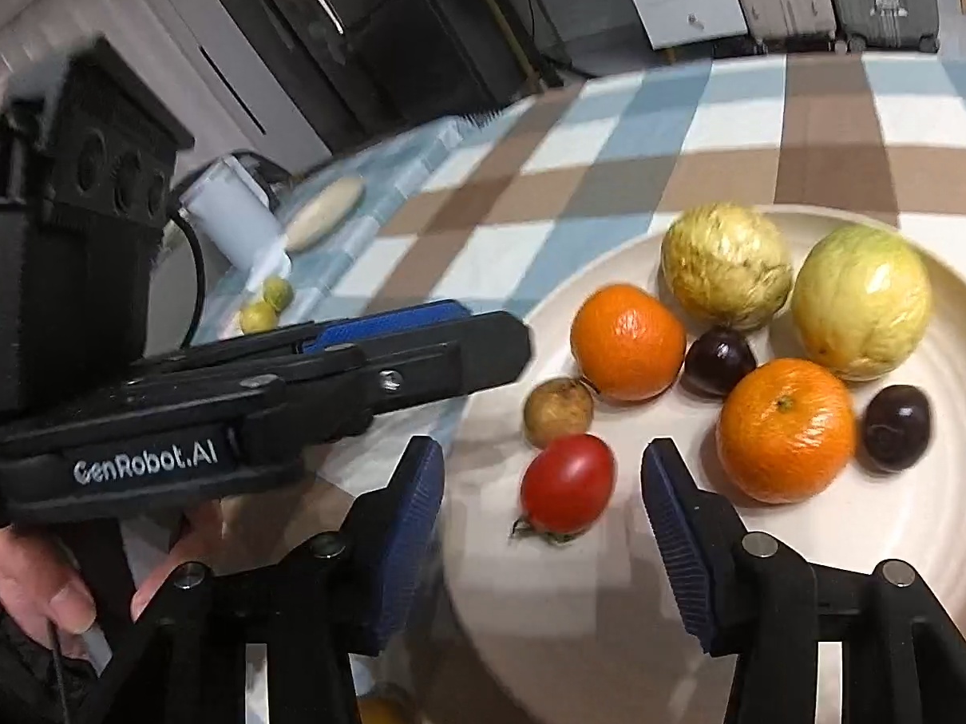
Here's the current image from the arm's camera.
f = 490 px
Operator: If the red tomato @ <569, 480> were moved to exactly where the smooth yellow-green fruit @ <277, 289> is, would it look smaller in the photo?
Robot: yes
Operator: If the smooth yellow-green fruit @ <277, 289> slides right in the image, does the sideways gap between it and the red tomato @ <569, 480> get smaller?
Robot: yes
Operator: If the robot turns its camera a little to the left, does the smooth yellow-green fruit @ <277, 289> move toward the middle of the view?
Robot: yes
